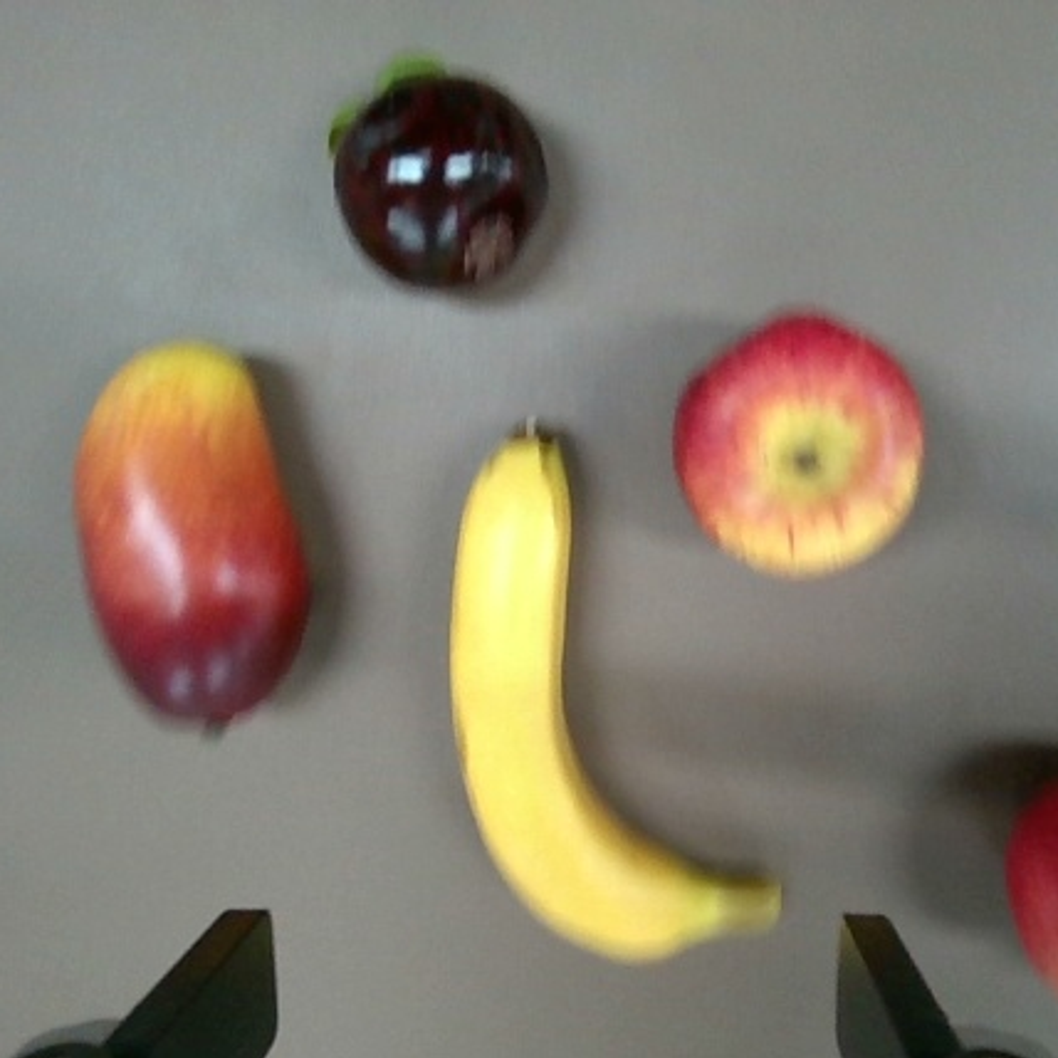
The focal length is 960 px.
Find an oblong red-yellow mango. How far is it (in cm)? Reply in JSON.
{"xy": [191, 530], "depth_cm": 28.3}
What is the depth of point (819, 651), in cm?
33.3
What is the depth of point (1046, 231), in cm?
29.7
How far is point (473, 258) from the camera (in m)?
0.268
